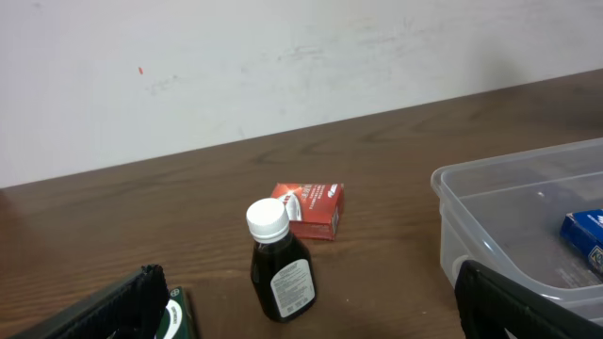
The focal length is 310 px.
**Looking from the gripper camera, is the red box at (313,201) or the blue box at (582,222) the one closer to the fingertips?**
The red box

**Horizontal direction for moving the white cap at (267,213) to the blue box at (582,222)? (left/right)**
Right

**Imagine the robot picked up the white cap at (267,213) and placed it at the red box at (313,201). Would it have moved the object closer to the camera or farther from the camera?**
Farther

